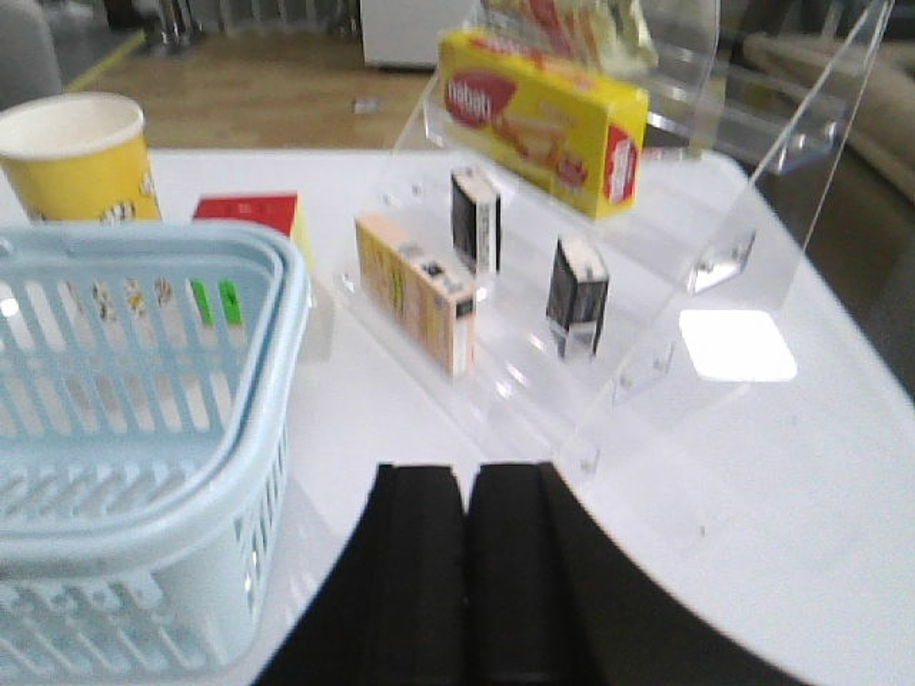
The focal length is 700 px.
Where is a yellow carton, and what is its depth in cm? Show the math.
Pixel: (554, 120)
Endpoints: (517, 172), (560, 58)
Apparent size = √((560 − 517)² + (172 − 58)²) = 122 px
Actual size ≈ 8.7 cm
Depth = focal length × actual size / apparent size = 700 × 8.7 / 122 = 49.9 cm
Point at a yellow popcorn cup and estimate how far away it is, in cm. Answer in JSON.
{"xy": [75, 160], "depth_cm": 52.8}
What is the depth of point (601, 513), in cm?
48.3
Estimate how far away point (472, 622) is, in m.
0.081
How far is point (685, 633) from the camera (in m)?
0.073
